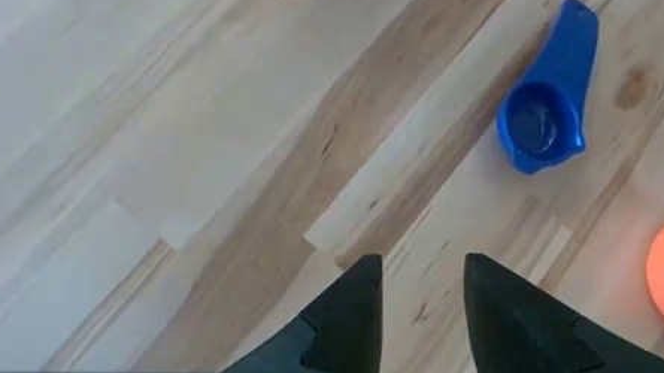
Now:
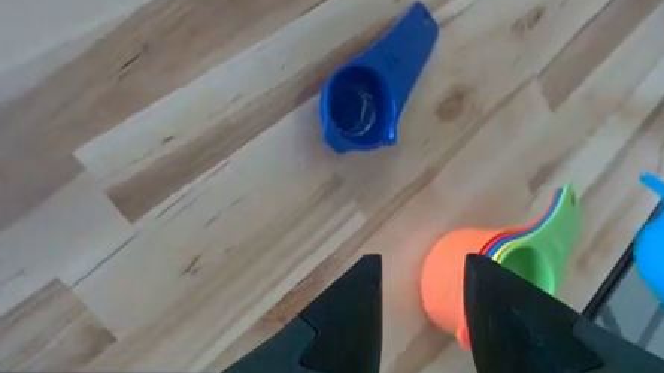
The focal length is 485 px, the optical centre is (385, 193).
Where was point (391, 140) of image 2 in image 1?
[579, 148]
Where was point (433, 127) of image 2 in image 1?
[618, 119]
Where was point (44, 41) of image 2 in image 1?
[262, 148]
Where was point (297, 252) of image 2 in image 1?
hidden
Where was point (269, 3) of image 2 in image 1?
[428, 52]
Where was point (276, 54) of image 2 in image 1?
[446, 96]
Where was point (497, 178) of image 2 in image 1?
out of view
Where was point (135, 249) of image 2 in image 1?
hidden
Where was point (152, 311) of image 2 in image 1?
[396, 361]
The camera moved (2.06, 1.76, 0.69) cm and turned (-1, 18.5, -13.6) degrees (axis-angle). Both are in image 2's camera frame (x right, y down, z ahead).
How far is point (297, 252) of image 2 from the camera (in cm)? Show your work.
In image 1: hidden, so can't triangulate
Estimated depth ~ 30.0 cm
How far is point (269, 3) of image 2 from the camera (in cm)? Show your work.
In image 1: (428, 52)
Lens distortion: small
With the camera's turn undone = (428, 52) rotated by (1, -18.5, 13.6) degrees = (305, 36)
Shift in x = 305 - 269 = 36 px
Pixels from centre = 305 - 385 = -80 px
Depth = (focal length * move right - pixels from centre * move ahead) / shift = (485 * 2.06 - (-80) * 0.69) / 36 = (999.1 - (-55.2)) / 36 = 1054.3 / 36 = 29.3 cm
